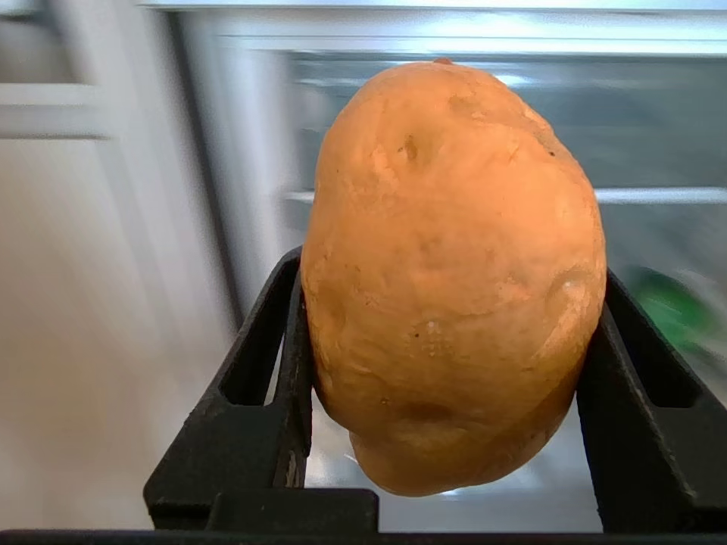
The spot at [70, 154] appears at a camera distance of 454 millimetres.
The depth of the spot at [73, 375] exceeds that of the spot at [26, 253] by 94 millimetres.
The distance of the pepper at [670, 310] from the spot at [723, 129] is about 191 millimetres.
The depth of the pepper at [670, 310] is 481 millimetres.
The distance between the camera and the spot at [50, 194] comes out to 474 millimetres.
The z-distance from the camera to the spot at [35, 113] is 437 millimetres.
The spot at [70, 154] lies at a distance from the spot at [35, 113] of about 40 millimetres.
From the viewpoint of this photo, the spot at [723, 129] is 466 millimetres away.
